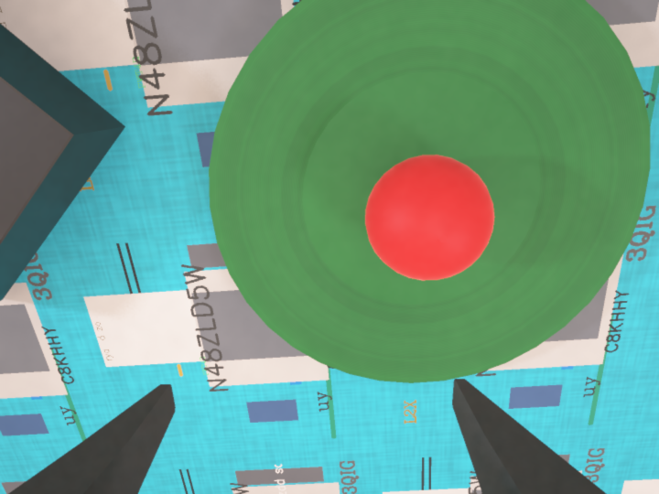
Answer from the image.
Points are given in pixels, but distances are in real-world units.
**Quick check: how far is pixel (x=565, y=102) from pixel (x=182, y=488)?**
They're about 15.7 inches apart.

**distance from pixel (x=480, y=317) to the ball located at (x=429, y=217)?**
About 4.7 inches.

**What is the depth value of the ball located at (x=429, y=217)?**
7.4 inches.

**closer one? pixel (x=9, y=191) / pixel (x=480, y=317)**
Pixel (x=9, y=191) sits closer.

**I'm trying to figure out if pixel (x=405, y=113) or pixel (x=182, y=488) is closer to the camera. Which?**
Looks like pixel (x=405, y=113).

